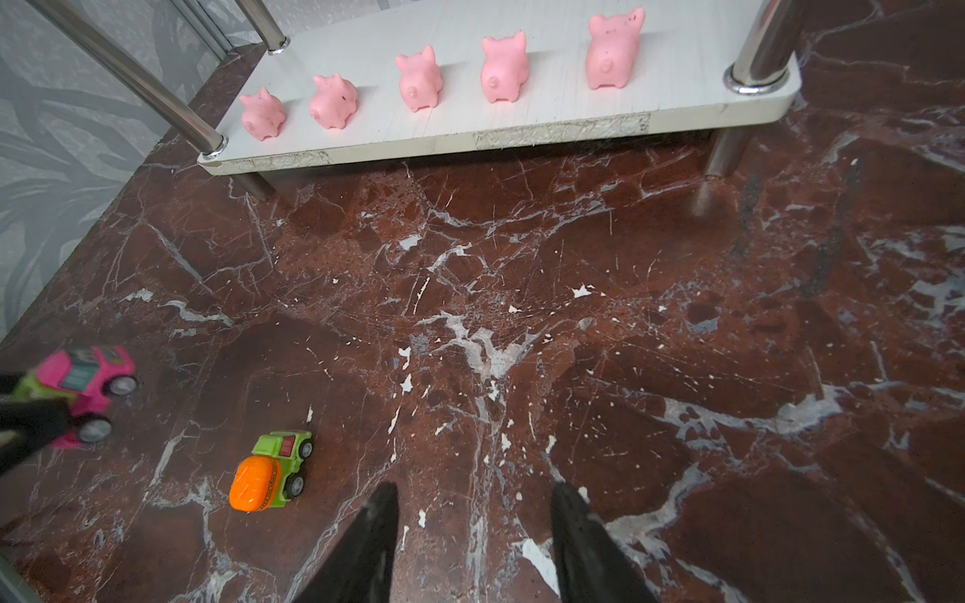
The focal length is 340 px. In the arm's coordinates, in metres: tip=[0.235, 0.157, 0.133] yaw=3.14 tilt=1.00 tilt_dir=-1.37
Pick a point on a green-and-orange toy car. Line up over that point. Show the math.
Green-and-orange toy car: at (269, 482)
Spot straight below the gripper: (530, 500)
Gap right in the picture ≈ -0.163 m
Gap up in the picture ≈ 0.012 m
Picture right, in the arm's axes = (cos(yaw), sin(yaw)) = (cos(3.14), sin(3.14)) = (-1.000, 0.002)
Picture up, in the arm's axes = (-sin(yaw), cos(yaw)) = (-0.002, -1.000)
Move = gap right × picture right + gap up × picture up = -0.163 × (-1.000, 0.002) + 0.012 × (-0.002, -1.000) = (0.163, -0.012) m
Goal = tip + move = (0.235, 0.157) + (0.163, -0.012) = (0.398, 0.145) m
Distance to move = √(0.163² + (-0.012)²) = 0.163 m
Lined up already (within 0.02 m)? 0.163 ≥ 0.02, so no
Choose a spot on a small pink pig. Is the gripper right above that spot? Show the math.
Small pink pig: at (614, 32)
Spot straight below the gripper: (530, 500)
Gap right in the picture ≈ 0.089 m
Gap up in the picture ≈ 0.239 m
Picture right, in the arm's axes = (cos(yaw), sin(yaw)) = (cos(3.14), sin(3.14)) = (-1.000, 0.002)
Picture up, in the arm's axes = (-sin(yaw), cos(yaw)) = (-0.002, -1.000)
Move = gap right × picture right + gap up × picture up = 0.089 × (-1.000, 0.002) + 0.239 × (-0.002, -1.000) = (-0.089, -0.239) m
Goal = tip + move = (0.235, 0.157) + (-0.089, -0.239) = (0.146, -0.082) m
Distance to move = √((-0.089)² + (-0.239)²) = 0.255 m
Lined up (within 0.02 m)? 0.255 ≥ 0.02, so no
